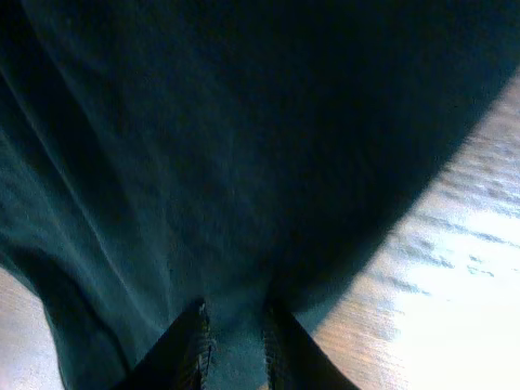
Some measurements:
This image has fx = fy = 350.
1. What is the projected distance from the fingertips to the dark fabric located at x=171, y=152 along the approach direction?
Around 0.9 inches
2. I'd like to know the vertical offset, gripper frame, from my fingers' line to the dark fabric located at x=171, y=152.
1.6 inches up
3. What's the horizontal offset of the dark fabric located at x=171, y=152 from the tool tip in this view?
0.7 inches to the left
